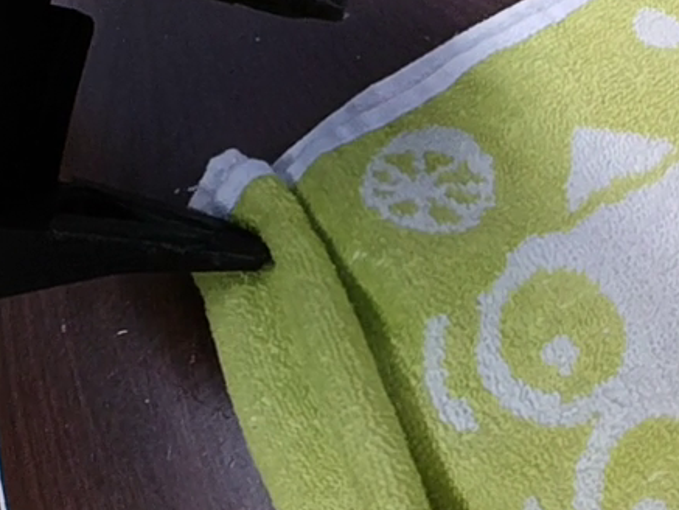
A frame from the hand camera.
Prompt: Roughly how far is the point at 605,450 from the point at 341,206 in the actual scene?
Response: ~0.080 metres

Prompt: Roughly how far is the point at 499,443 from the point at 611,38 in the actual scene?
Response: ~0.104 metres

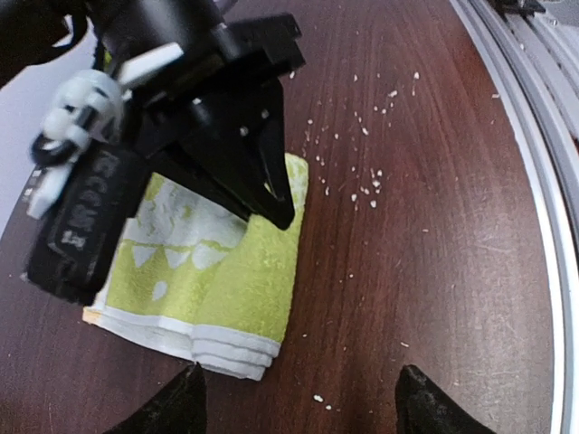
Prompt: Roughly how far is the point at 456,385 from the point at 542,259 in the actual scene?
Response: ~0.084 metres

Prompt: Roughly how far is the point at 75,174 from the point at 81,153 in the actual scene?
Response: ~0.006 metres

